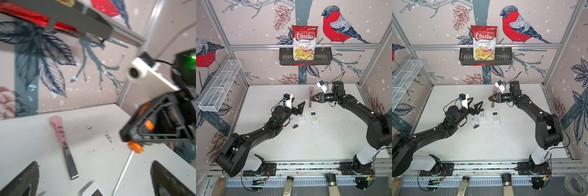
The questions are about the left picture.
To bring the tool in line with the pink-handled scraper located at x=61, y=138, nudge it left.
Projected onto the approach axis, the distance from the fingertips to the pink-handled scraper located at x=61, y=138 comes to 235 mm.
